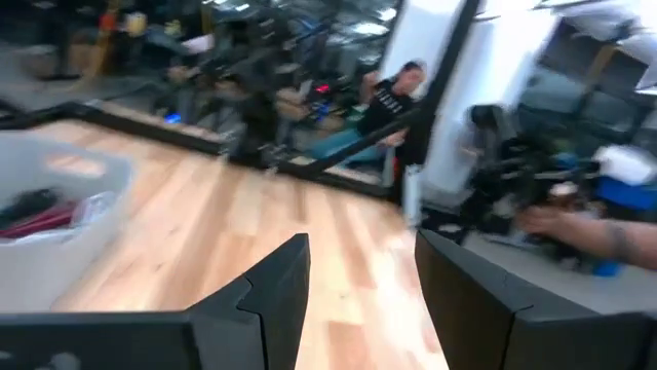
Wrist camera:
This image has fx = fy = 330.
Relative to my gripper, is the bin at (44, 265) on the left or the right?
left
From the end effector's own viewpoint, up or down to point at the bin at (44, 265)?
down
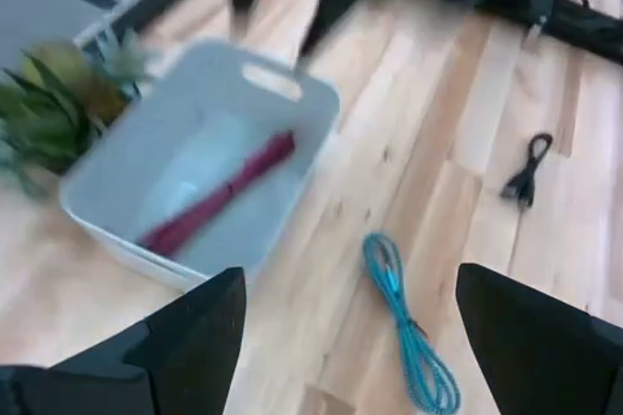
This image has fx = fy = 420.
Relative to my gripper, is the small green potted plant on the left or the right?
left
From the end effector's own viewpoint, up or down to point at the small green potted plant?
up
